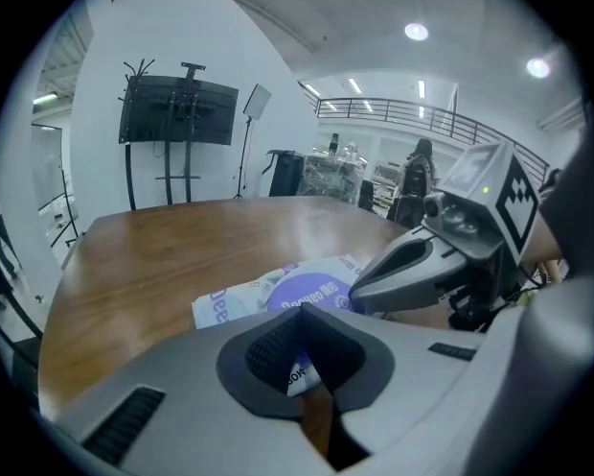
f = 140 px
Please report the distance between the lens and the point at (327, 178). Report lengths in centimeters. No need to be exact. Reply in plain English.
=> From the viewpoint of this photo, the point at (327, 178) is 124 cm away.
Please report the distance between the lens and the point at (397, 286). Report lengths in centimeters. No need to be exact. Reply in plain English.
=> From the viewpoint of this photo, the point at (397, 286) is 10 cm away.
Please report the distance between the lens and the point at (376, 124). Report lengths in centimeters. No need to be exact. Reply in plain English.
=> From the viewpoint of this photo, the point at (376, 124) is 311 cm away.
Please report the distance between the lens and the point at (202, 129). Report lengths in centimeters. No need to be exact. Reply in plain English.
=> From the viewpoint of this photo, the point at (202, 129) is 112 cm away.
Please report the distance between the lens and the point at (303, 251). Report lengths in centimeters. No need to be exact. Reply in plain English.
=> From the viewpoint of this photo, the point at (303, 251) is 26 cm away.
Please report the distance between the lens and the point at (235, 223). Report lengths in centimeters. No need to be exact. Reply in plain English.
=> From the viewpoint of this photo, the point at (235, 223) is 30 cm away.
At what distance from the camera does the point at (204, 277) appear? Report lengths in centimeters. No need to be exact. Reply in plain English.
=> The range from the camera to the point at (204, 277) is 16 cm.
